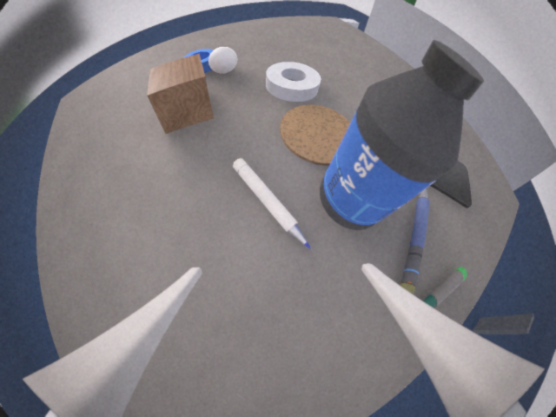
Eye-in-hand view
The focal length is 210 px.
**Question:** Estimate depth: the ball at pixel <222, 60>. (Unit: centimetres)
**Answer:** Around 21.9 centimetres.

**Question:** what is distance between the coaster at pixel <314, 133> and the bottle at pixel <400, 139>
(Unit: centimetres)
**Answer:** Around 13.7 centimetres.

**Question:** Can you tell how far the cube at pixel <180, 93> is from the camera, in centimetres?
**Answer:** Around 16.6 centimetres.

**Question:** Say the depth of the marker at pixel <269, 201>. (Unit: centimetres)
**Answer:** Around 16.9 centimetres.

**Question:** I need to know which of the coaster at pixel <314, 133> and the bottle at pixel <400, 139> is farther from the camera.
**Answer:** The coaster.

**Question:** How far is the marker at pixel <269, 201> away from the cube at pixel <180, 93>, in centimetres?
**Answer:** Around 13.5 centimetres.

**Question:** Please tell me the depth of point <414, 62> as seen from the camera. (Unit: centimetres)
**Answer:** Around 42.7 centimetres.

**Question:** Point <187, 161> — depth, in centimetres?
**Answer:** Around 19.1 centimetres.

